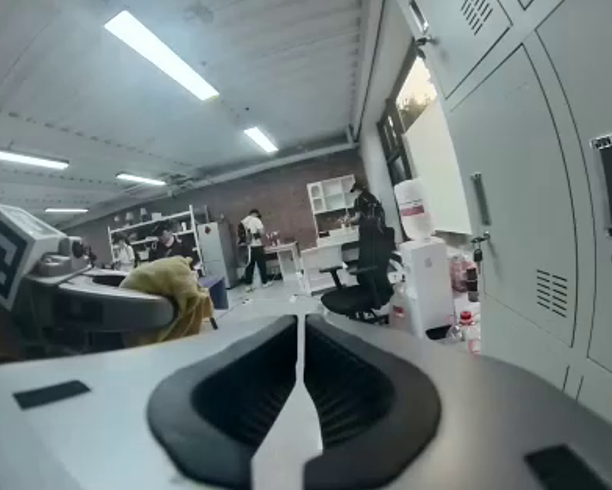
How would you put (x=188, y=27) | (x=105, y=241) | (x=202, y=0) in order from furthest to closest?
(x=105, y=241), (x=188, y=27), (x=202, y=0)

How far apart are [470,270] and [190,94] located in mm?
3234

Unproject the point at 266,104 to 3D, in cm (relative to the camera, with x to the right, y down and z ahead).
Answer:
(-54.5, -190.9, 285.2)

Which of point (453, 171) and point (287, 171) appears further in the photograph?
point (287, 171)

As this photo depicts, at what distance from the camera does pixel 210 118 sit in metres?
2.873

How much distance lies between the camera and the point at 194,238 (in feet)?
15.259

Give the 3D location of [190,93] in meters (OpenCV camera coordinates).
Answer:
(-1.346, -1.690, 2.198)

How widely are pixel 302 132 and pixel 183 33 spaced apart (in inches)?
115.70

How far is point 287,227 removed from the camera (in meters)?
4.623

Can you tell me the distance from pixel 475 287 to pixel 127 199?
19.706 feet

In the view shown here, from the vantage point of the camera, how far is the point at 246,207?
15.262 ft

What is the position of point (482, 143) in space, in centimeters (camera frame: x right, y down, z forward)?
(33.1, -17.7, 35.2)

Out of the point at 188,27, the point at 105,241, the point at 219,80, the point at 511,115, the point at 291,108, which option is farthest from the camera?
the point at 105,241

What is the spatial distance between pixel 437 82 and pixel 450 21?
0.499 feet

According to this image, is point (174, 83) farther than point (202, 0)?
Yes

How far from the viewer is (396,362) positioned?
7.2 cm

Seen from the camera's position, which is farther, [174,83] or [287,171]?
[287,171]

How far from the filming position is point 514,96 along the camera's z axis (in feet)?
0.766

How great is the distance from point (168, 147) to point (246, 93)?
73.91 inches

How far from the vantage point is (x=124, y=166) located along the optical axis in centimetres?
355.9

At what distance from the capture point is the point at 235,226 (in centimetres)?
469.5

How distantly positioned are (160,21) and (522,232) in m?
2.371

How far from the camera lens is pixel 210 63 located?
180.9cm
